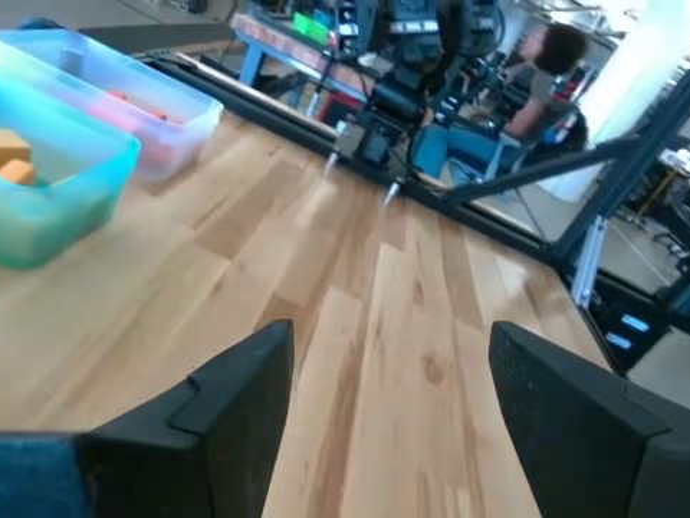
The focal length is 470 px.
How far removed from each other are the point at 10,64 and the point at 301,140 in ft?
1.301

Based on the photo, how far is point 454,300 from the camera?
0.526 meters

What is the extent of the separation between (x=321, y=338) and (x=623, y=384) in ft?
0.980

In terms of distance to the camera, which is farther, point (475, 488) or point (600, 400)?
point (475, 488)

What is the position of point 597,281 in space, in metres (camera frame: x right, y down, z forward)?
(0.434, 0.038, 0.783)

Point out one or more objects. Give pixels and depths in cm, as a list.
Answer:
- teal bin (12, 187): 26.0 cm

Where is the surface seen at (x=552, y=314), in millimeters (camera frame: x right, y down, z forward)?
(279, 74, 614)

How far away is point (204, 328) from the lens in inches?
12.51

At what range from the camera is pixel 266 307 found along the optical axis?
367mm

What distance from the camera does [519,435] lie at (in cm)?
9.1

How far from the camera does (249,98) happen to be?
77.2 centimetres

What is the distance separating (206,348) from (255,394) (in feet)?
0.798

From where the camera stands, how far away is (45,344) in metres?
0.256

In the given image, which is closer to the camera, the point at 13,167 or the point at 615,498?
the point at 615,498

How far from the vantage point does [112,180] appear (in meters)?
0.340

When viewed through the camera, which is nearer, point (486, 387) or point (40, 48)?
point (486, 387)

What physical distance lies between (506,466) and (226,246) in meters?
0.289

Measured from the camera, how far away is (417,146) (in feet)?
2.438
